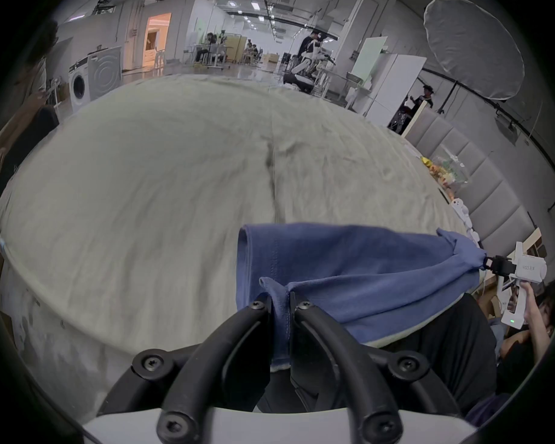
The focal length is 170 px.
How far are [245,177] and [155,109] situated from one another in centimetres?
38.0

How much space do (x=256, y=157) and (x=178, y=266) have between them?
8.06 inches

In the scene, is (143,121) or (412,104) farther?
(412,104)

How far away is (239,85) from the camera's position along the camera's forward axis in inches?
22.86

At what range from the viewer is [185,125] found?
28.7 centimetres

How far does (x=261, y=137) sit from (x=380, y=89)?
3.74 meters

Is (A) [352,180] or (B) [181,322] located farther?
(A) [352,180]

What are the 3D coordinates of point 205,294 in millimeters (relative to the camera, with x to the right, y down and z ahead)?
(-65, 65, 138)

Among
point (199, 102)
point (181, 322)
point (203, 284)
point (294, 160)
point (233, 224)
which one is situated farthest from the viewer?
point (199, 102)

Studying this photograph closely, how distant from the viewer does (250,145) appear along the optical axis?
28.9 centimetres

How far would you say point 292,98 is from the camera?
0.60 metres

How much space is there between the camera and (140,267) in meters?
0.13

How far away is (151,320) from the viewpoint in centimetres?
10.8

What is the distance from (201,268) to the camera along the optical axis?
0.15m

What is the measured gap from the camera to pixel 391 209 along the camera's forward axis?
304 millimetres

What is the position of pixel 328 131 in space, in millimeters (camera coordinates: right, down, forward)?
(150, -267, 450)

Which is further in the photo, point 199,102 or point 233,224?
point 199,102

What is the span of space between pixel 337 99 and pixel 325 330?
530.9 cm

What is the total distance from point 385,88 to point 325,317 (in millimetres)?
3841

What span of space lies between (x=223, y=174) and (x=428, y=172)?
101.8 centimetres

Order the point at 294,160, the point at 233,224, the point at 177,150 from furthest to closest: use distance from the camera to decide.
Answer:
1. the point at 294,160
2. the point at 177,150
3. the point at 233,224

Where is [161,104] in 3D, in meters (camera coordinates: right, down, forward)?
(-0.334, -0.334, 0.341)

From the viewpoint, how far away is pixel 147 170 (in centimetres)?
19.8
